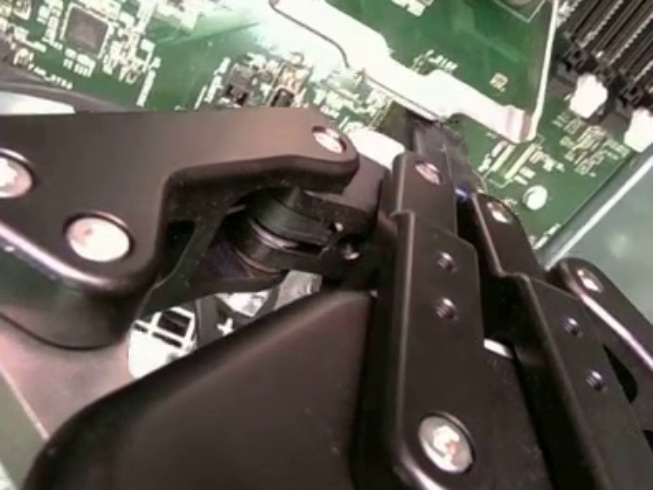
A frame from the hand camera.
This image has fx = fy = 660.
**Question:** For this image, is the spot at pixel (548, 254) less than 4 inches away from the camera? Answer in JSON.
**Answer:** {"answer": false}

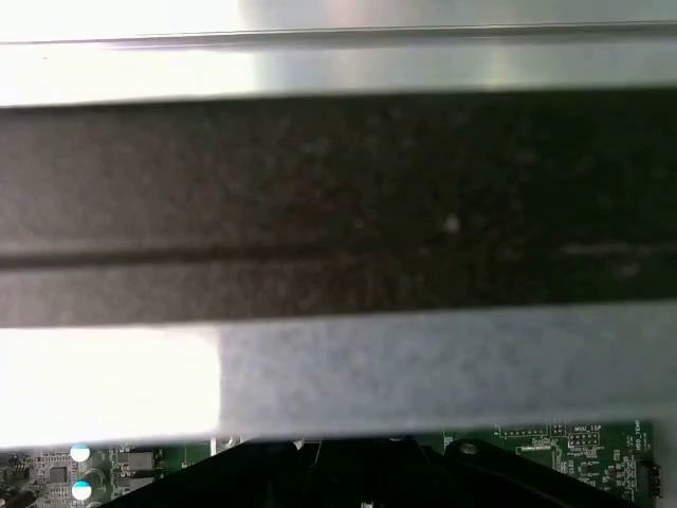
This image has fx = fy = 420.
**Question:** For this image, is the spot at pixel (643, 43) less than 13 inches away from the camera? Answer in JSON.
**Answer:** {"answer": true}

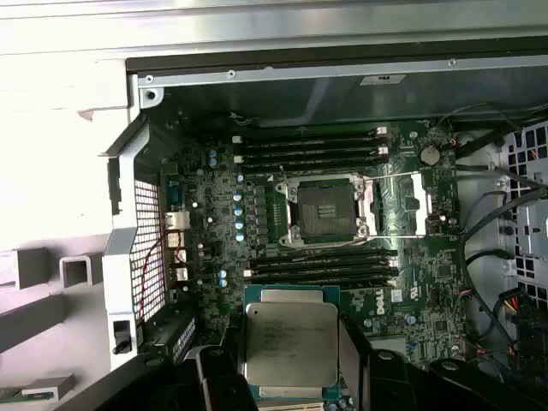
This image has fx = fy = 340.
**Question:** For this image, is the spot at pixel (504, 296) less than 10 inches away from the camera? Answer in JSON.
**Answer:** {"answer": false}

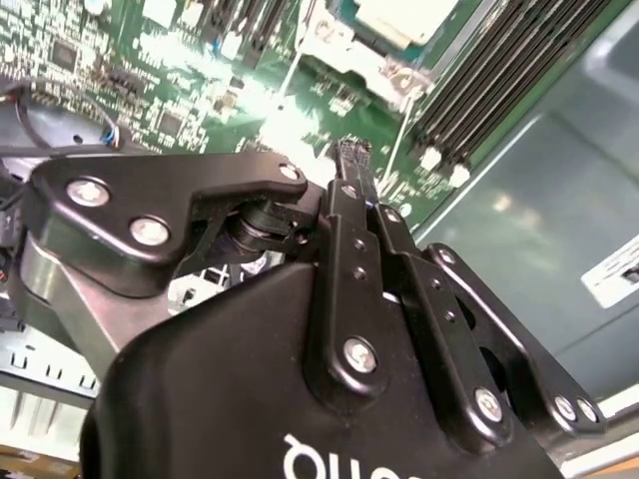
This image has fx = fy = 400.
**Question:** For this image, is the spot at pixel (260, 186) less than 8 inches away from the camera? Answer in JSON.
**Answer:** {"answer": true}

